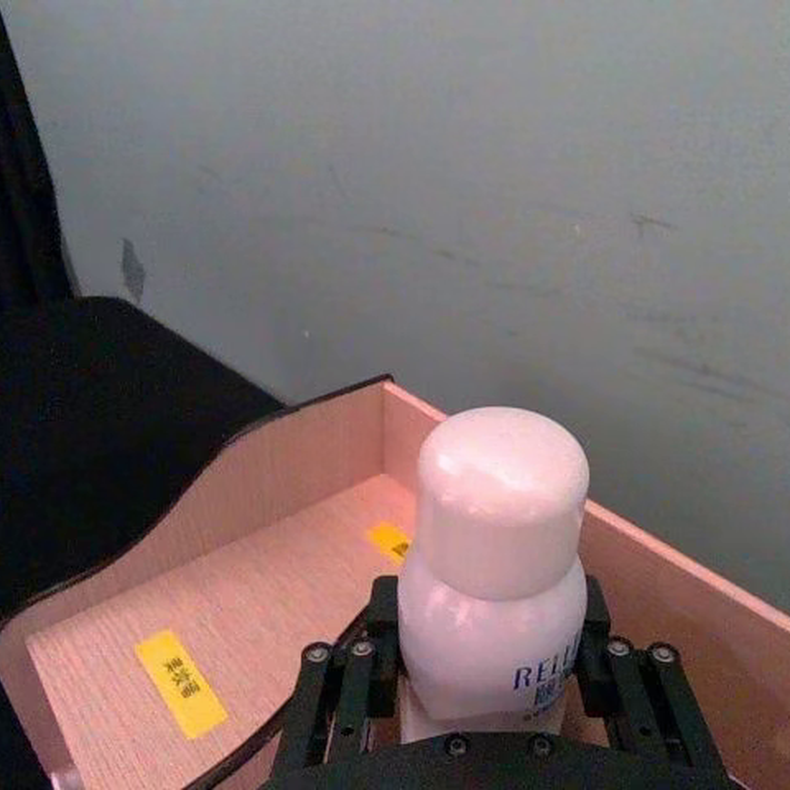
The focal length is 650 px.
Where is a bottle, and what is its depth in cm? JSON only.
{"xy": [489, 585], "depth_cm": 12.3}
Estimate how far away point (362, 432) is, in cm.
32.5
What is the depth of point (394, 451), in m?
0.333
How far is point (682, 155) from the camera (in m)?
0.265
